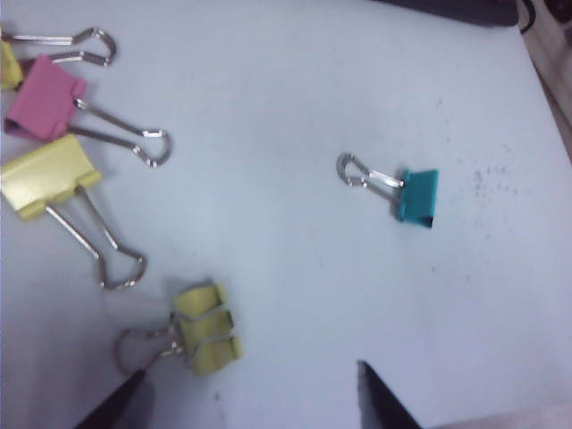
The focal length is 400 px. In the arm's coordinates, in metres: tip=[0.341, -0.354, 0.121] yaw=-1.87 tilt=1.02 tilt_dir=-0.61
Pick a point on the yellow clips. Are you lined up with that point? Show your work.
Yellow clips: at (207, 328)
Spot straight below the gripper: (206, 384)
Offset right in the picture ≈ -0.004 m
Offset up in the picture ≈ 0.016 m
Picture right, in the arm's axes = (cos(yaw), sin(yaw)) = (cos(-1.87), sin(-1.87)) = (-0.295, -0.956)
Picture up, in the arm's axes = (-sin(yaw), cos(yaw)) = (0.956, -0.295)
Move = offset right * picture right + offset up * picture up = -0.004 * (-0.295, -0.956) + 0.016 * (0.956, -0.295) = (0.016, -0.001) m
Goal = tip + move = (0.341, -0.354) + (0.016, -0.001) = (0.357, -0.355) m
Length of the move = sqrt(0.016^2 + (-0.001)^2) = 0.016 m
Lined up (within 0.02 m)? 0.016 < 0.02, so yes
